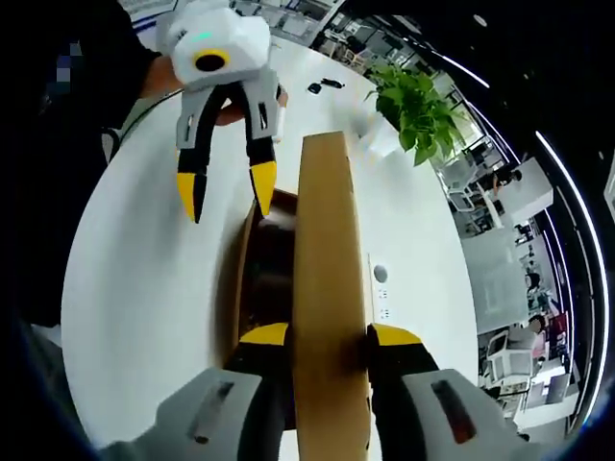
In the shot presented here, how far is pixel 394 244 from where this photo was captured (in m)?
0.485

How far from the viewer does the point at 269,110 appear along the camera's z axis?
0.149m

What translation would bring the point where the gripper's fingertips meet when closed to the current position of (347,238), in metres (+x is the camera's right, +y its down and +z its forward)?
(0.004, -0.053, 0.003)

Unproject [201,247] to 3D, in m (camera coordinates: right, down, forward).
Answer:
(-0.179, 0.019, 0.257)

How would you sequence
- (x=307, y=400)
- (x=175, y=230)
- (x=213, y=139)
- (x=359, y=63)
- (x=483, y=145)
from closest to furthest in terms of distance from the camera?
(x=307, y=400), (x=175, y=230), (x=213, y=139), (x=359, y=63), (x=483, y=145)

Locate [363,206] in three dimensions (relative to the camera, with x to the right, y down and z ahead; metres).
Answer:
(0.098, -0.067, 0.479)

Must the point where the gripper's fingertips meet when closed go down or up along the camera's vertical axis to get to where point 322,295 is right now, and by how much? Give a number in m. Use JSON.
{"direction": "up", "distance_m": 0.020}

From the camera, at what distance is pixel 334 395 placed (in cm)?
8.5

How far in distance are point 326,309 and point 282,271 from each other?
15.4 cm

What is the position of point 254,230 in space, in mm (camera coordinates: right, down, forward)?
(-88, -5, 248)

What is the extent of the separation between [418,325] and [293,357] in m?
0.431

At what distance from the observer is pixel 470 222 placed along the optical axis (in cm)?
338.8

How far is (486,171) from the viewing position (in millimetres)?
3560

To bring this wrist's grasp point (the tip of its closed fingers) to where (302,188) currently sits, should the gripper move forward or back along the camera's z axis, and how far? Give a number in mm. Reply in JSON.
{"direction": "forward", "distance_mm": 31}

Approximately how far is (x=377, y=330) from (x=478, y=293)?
2.538 meters

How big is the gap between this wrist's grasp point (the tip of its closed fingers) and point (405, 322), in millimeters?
355

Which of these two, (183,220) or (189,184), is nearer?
(189,184)

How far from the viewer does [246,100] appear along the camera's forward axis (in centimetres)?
14.4

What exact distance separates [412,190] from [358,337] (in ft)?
2.258

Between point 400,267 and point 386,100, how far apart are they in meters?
0.467

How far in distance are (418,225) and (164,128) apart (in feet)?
2.421

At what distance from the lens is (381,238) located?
0.467 meters

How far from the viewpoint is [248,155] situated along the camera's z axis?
160mm

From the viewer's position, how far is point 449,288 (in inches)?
22.03

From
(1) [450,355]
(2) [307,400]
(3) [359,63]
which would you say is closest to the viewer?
(2) [307,400]

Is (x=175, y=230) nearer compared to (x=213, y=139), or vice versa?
(x=175, y=230)

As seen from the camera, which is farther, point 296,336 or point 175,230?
point 175,230
